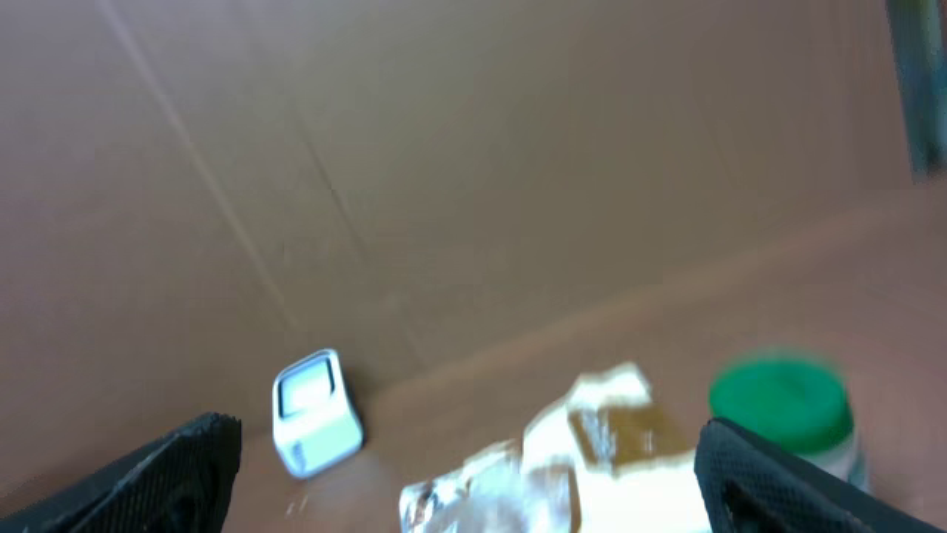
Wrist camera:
1. How wide does the scanner measure in mm? A rough figure will do. Answer in JSON.
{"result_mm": 95}
2. Please tell me the depth of the scanner as seen from the camera. Report lengths in mm. A rough figure will do. Answer in JSON.
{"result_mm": 541}
3. Say the depth of the bottle. Report lengths in mm. A rough figure will do. Answer in JSON.
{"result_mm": 242}
